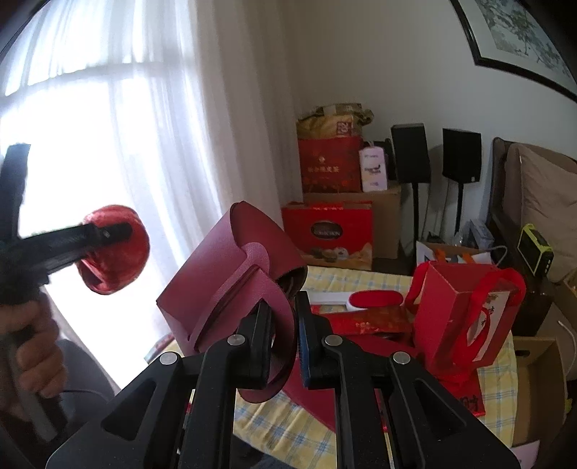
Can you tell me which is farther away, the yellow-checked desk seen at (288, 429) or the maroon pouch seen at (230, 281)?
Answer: yellow-checked desk
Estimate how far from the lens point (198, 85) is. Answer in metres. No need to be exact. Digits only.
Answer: 0.40
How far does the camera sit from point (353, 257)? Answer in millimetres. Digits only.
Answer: 752
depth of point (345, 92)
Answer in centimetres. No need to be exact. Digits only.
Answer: 87
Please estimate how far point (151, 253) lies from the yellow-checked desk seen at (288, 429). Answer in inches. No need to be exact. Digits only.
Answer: 19
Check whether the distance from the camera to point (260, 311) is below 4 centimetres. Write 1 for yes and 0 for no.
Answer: 0
